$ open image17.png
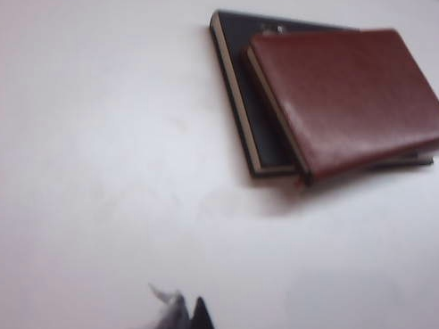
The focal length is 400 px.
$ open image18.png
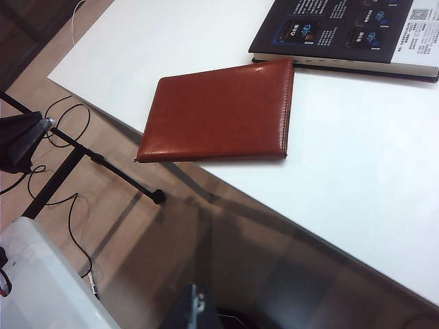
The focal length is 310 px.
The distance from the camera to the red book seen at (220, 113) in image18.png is 43.1 centimetres.
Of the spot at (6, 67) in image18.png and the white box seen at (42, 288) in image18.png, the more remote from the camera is the spot at (6, 67) in image18.png.
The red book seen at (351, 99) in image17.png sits 38.9 centimetres from the camera.
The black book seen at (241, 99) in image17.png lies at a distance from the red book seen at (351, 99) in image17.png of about 11.1 centimetres.
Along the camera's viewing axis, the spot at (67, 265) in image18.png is 47.7 centimetres out.
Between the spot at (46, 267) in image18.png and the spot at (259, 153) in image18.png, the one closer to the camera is the spot at (259, 153) in image18.png.
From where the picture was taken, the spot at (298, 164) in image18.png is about 37.8 centimetres away.
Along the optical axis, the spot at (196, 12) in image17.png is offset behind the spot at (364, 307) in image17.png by 7.0 centimetres.
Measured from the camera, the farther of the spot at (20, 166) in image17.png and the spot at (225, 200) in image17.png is the spot at (225, 200) in image17.png.
